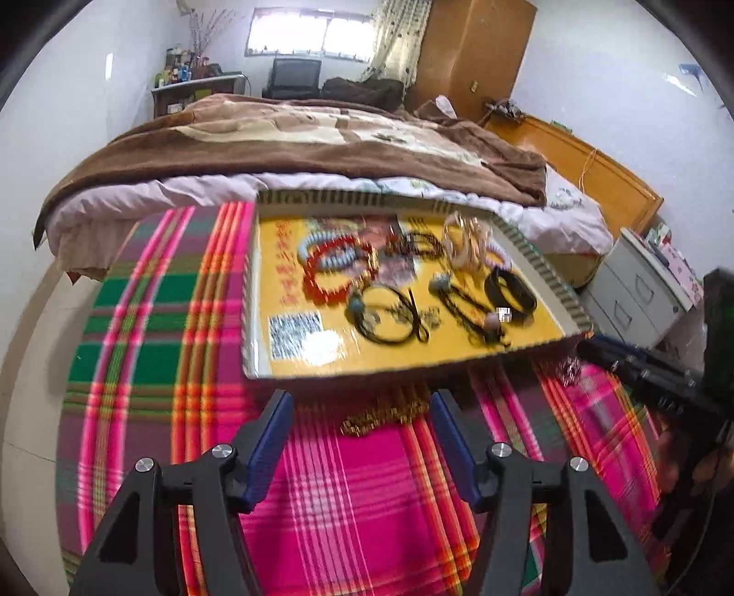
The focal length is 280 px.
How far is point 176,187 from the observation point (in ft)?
1.309

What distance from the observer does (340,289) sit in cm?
22.2

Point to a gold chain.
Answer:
[383, 417]

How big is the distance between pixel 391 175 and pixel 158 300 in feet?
1.852

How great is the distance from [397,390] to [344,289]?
91mm

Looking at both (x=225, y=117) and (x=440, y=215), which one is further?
(x=225, y=117)

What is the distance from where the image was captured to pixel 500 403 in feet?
0.629

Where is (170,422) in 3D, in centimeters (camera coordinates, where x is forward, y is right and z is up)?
(13.4, -11.7, -6.2)

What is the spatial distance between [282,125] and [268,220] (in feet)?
2.374

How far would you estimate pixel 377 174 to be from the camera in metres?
0.576

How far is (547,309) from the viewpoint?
287 millimetres

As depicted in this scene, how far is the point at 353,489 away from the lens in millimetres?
136

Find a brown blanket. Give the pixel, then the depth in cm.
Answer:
[285,137], 67.8 cm

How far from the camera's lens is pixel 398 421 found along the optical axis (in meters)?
0.170

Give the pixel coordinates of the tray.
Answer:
(257, 293)

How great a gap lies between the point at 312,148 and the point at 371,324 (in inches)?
24.94

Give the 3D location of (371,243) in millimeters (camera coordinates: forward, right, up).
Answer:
(285, 8, 80)

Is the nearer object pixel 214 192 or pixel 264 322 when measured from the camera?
pixel 264 322

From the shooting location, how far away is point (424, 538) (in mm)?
121

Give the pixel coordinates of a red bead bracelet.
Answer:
(341, 271)
